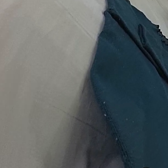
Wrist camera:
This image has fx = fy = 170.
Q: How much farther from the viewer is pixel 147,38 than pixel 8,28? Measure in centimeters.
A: ~22.0 centimetres.
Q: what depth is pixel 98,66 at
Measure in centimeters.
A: ~23.1 centimetres.
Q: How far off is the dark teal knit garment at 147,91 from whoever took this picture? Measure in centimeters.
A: ~29.3 centimetres.
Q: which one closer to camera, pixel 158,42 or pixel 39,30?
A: Pixel 39,30.
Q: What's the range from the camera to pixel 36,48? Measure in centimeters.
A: ~18.1 centimetres.
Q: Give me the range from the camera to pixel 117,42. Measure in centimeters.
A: ~29.1 centimetres.
